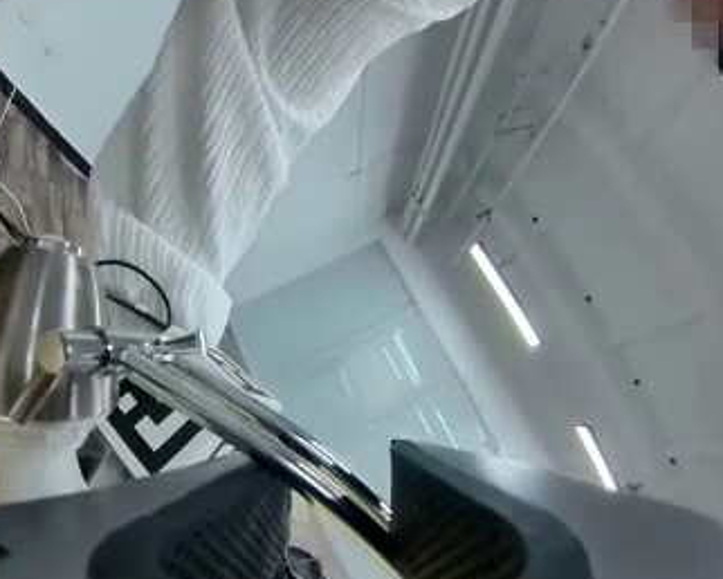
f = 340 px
Query: Estimate depth: the surface at column 618, row 362. Reply in plain English.
Result: Depth: 3.19m.
Query: In the actual world, the surface at column 391, row 326 is how far from the surface at column 57, row 111? Reply in plain English.
Result: My estimate is 3.96m.
Query: Depth check: which is nearer the camera, the surface at column 391, row 326 or the surface at column 436, row 90? Reply in plain English.
Result: The surface at column 436, row 90 is in front.
Query: distance camera the surface at column 508, row 281
Reply in plain English.
Result: About 4.24m.
Query: From this vantage point, how far off is the surface at column 57, row 111? Reply in plain English.
Result: Somewhere near 1.37m.
